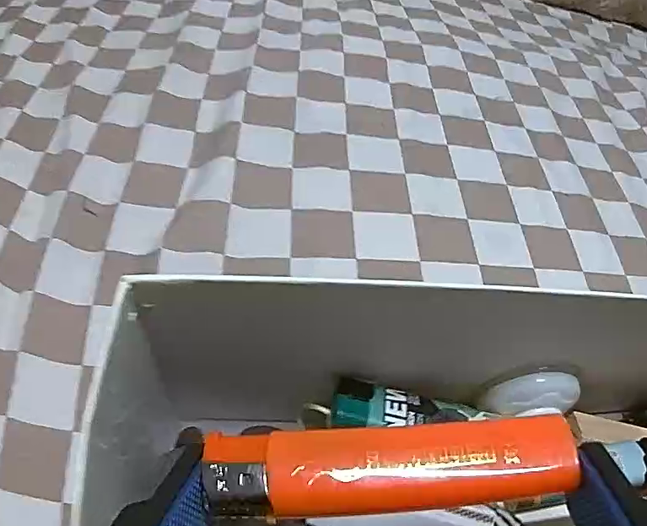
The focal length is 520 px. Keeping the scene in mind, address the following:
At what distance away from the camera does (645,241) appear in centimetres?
35.9

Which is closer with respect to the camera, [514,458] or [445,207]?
[514,458]

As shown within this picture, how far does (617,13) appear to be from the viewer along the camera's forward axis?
632 millimetres

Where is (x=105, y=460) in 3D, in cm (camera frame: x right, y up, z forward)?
(-6.4, -5.4, 13.3)

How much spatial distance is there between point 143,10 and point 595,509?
0.569m

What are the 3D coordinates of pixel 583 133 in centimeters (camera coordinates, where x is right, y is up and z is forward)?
(24.1, 12.8, 43.7)

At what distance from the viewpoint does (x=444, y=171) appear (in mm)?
373

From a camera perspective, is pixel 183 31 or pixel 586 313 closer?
pixel 586 313

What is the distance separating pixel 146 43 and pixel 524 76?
1.224ft

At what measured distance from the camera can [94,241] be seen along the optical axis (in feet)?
0.996

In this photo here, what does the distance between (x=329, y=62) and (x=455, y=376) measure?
1.083ft

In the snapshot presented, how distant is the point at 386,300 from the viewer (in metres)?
0.172

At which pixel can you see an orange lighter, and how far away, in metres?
(419, 468), 0.098 metres

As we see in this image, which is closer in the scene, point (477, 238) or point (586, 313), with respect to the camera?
point (586, 313)

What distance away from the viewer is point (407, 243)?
32.7 cm

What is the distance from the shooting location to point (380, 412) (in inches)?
7.83

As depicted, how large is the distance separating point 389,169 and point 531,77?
23.9cm

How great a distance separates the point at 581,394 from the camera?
22.8 cm
